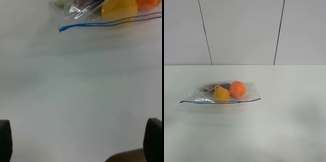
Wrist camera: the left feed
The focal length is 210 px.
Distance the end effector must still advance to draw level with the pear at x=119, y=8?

382 mm.

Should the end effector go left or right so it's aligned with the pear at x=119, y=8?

Right.

